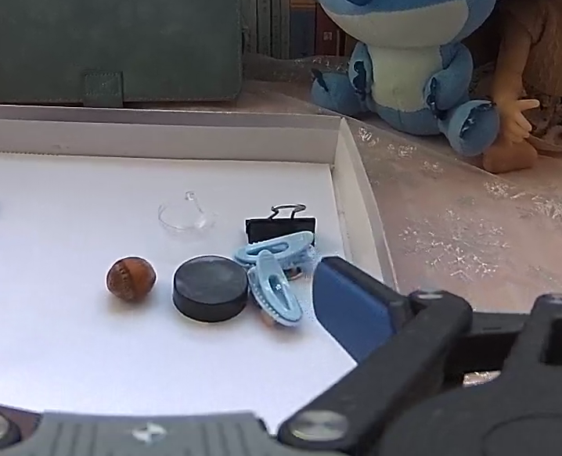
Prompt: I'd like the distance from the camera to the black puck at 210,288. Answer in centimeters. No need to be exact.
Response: About 26 centimeters

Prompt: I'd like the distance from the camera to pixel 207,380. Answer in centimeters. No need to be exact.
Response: About 23 centimeters

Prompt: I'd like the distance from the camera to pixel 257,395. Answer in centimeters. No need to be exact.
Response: About 22 centimeters

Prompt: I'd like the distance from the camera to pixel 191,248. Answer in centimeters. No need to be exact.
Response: About 29 centimeters

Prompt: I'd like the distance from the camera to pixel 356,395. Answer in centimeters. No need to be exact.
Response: About 7 centimeters

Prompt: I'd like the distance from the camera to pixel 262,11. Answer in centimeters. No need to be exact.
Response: About 50 centimeters

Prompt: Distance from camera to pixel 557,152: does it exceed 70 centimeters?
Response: No

